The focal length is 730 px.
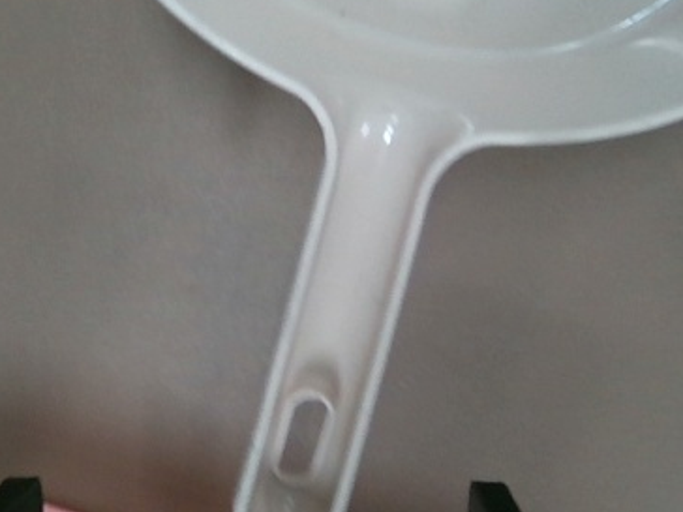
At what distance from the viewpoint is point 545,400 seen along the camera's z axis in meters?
0.299

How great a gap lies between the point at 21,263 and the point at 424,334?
0.526 ft

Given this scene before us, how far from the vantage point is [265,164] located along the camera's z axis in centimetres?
26.0

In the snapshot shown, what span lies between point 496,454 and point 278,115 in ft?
0.555

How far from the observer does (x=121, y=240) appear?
0.895ft

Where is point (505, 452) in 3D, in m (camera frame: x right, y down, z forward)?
(0.069, 0.083, 0.310)

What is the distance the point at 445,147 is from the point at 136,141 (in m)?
0.118

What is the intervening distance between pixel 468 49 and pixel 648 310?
0.403 feet

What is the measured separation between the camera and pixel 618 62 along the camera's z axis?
0.223 meters

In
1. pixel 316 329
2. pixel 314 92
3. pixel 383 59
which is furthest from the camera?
pixel 383 59

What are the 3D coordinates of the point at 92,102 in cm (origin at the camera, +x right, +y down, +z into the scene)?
(-8.8, -5.4, 25.1)

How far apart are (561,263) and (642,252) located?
0.095ft

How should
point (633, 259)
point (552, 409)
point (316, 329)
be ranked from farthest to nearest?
point (552, 409)
point (633, 259)
point (316, 329)

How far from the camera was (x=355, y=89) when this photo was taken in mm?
202

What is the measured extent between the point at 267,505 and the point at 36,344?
0.450 feet

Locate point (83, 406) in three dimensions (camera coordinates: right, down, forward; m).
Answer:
(-0.110, 0.064, 0.305)

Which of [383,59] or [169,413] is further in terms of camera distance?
[169,413]

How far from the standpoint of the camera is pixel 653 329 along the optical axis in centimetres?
28.5

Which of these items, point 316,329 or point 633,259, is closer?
point 316,329

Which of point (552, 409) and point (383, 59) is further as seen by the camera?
point (552, 409)

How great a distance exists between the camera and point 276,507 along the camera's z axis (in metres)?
0.212

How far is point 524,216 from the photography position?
267mm

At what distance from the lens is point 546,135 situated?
0.190 meters
